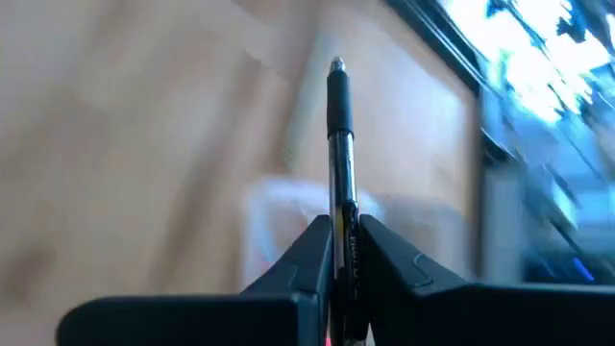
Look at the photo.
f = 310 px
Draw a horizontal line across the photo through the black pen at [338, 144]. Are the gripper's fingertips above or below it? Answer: The gripper's fingertips appear below the black pen at [338, 144] in the photo.
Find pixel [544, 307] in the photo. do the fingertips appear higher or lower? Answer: The fingertips are higher in the photo.
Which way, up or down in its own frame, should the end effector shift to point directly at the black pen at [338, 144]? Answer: Shift up.
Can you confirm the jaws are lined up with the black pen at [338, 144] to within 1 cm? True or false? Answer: False.
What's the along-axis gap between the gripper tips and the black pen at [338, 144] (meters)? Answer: About 0.007 m along the axis.
